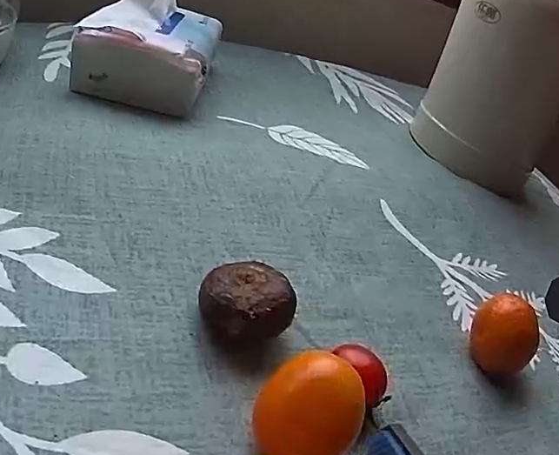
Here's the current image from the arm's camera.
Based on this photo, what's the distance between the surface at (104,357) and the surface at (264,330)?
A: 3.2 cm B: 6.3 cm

B: 6.3 cm

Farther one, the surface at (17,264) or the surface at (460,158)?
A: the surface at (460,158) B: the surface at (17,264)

A: the surface at (460,158)

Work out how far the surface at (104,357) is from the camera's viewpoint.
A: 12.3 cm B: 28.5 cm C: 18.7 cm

C: 18.7 cm

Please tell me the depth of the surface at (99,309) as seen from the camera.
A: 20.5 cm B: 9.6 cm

A: 20.5 cm

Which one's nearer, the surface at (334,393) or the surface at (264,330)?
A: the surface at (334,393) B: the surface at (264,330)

A: the surface at (334,393)

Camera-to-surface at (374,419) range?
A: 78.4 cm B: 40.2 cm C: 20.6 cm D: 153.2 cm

C: 20.6 cm

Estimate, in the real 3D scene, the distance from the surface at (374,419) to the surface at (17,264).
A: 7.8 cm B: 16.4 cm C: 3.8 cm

B: 16.4 cm

